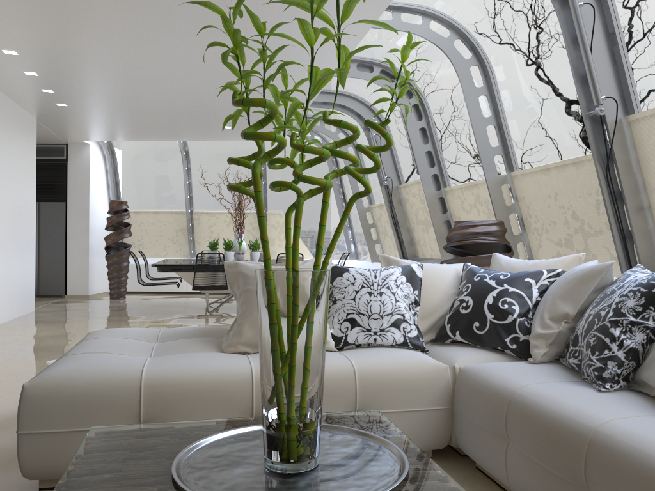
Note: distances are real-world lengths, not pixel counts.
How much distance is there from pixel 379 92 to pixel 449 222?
2.06 meters

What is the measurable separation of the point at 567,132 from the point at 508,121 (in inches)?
32.3

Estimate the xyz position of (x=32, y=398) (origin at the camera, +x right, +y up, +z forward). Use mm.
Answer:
(-1164, -604, 2236)

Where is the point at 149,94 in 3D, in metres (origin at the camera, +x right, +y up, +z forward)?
(-2.25, 1.90, 7.16)

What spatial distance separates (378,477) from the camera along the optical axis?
1425 mm

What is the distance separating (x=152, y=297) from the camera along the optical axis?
10865 mm

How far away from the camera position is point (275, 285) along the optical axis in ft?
4.69

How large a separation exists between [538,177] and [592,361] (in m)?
3.28

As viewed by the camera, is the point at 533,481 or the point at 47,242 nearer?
the point at 533,481

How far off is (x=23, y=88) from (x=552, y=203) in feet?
20.3

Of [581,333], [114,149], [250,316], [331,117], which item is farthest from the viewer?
[114,149]

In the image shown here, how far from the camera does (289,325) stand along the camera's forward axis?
1.43 meters

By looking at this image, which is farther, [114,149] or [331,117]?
[114,149]

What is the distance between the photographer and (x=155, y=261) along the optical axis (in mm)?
11754

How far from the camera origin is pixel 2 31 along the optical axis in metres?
5.07

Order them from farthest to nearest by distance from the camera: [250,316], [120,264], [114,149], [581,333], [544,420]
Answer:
[114,149]
[120,264]
[250,316]
[581,333]
[544,420]

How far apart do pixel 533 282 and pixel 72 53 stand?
4.97m

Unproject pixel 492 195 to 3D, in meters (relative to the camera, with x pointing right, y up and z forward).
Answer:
(1.61, 0.49, 5.51)

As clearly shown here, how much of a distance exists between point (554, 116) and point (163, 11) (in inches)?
131

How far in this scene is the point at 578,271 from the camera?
8.35 feet

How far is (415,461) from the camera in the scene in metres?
1.53

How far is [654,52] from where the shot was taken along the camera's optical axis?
3652mm

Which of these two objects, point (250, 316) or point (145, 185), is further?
point (145, 185)
